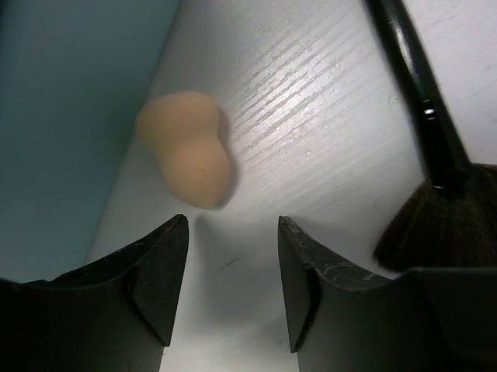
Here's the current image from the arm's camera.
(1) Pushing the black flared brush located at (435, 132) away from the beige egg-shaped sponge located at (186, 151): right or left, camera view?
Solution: right
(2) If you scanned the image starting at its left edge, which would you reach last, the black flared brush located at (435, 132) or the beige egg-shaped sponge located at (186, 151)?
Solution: the black flared brush
